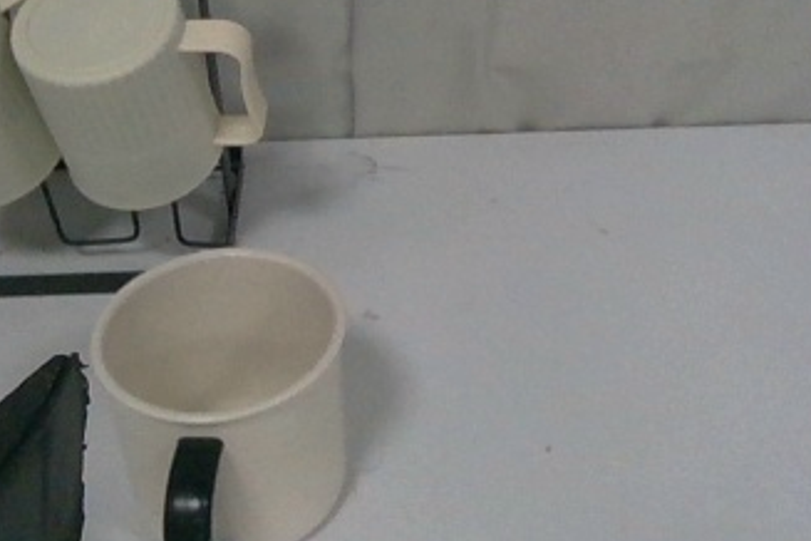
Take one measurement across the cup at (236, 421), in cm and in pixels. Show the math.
True size ≈ 8.1 cm
Endpoints: (122, 455), (341, 391)
Size in the image = √((341 - 122)² + (455 - 391)²) = 228 px
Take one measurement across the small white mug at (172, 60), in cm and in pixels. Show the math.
True size ≈ 9.6 cm
Endpoints: (47, 120), (242, 28)
Size in the image = √((242 - 47)² + (120 - 28)²) = 216 px
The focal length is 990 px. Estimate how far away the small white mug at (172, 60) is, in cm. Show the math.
Distance = focal length · true size / size in the image = 990 · 9.6 / 216 = 44.0 cm
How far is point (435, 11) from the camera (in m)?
0.59
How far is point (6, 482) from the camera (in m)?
0.08
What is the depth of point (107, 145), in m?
0.45
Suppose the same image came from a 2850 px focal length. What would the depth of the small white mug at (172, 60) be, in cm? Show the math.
Distance = focal length · true size / size in the image = 2850 · 9.6 / 216 = 126.7 cm
